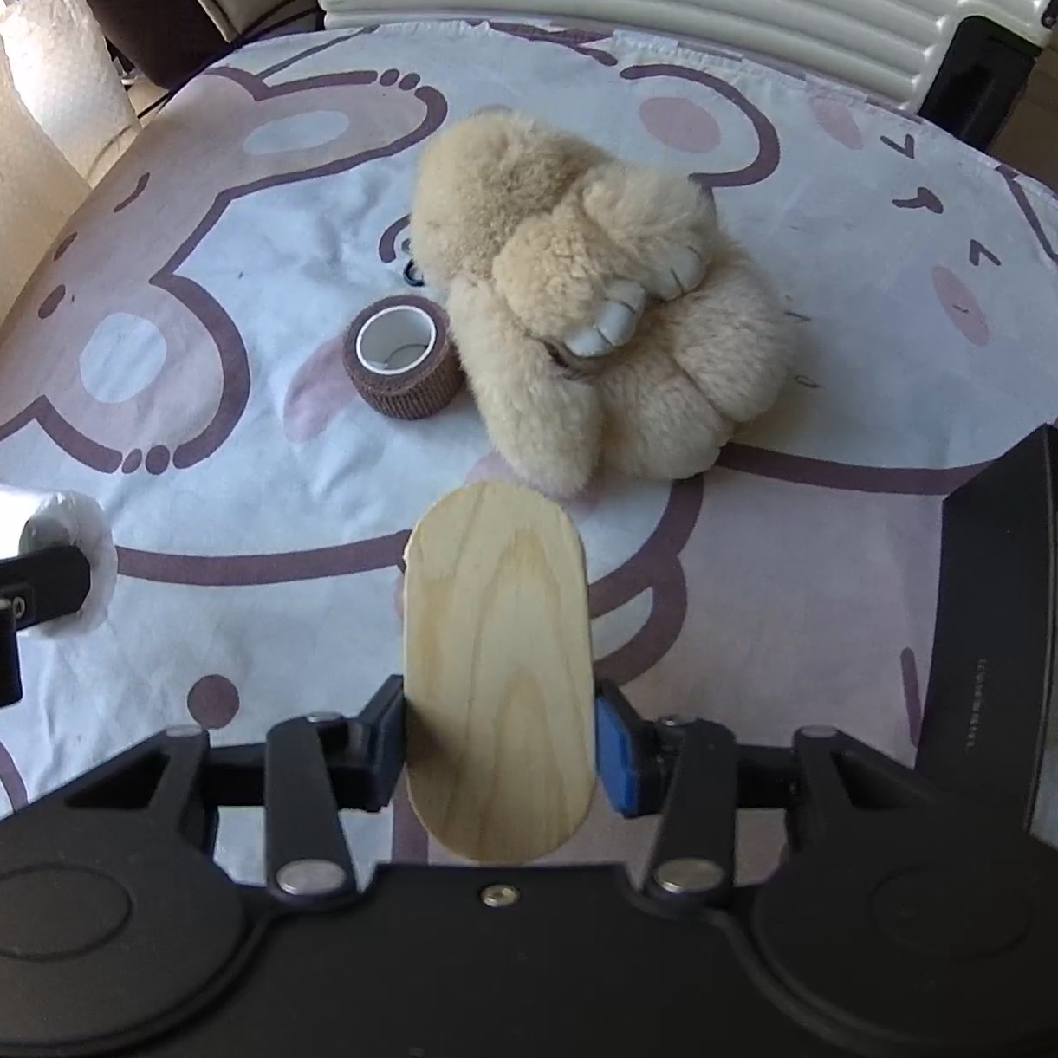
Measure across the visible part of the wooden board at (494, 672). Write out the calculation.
True size: about 3.7 cm
Opposite edges: (406, 675), (592, 670)
Apparent size = sqrt((592 - 406)^2 + (675 - 670)^2) = 186 px
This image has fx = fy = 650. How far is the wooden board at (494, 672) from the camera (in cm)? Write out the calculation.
Depth = focal length * true size / apparent size = 650 * 3.7 / 186 = 12.9 cm
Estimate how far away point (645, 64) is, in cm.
29.8
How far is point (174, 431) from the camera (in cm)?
24.4
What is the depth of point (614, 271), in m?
0.175
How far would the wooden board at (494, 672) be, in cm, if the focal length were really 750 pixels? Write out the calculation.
Depth = focal length * true size / apparent size = 750 * 3.7 / 186 = 14.9 cm
